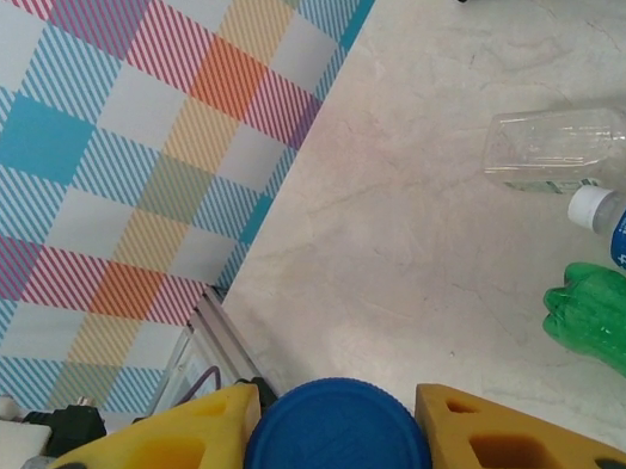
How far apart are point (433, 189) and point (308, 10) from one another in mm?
357

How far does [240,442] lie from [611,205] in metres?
0.318

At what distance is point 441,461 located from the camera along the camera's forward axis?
0.068 meters

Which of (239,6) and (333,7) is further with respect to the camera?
(333,7)

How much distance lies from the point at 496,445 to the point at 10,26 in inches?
24.43

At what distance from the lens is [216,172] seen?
702 mm

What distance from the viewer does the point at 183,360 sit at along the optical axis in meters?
0.771

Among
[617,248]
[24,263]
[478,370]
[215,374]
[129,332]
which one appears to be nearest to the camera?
[617,248]

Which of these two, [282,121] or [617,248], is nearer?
[617,248]

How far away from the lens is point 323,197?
2.024 ft

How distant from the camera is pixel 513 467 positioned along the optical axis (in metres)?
0.070

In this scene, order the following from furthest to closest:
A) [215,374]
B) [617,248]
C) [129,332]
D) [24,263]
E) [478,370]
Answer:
[129,332] > [215,374] > [24,263] > [478,370] > [617,248]

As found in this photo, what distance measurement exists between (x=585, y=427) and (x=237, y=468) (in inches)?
13.46

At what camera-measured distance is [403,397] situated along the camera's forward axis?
0.443 metres

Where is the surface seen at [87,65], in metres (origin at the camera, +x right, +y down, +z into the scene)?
(-0.266, -0.201, 0.562)

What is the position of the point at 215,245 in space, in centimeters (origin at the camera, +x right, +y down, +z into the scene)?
(-15.4, 1.7, 75.3)

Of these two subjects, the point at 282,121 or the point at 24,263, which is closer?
the point at 24,263

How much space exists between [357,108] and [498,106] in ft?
0.686

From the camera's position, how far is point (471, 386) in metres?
0.396

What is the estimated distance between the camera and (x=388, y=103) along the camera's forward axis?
22.52 inches

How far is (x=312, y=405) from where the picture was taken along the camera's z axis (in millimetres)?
79

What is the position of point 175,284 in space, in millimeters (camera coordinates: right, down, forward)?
(-216, 79, 746)

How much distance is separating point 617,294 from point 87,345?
69.2 centimetres
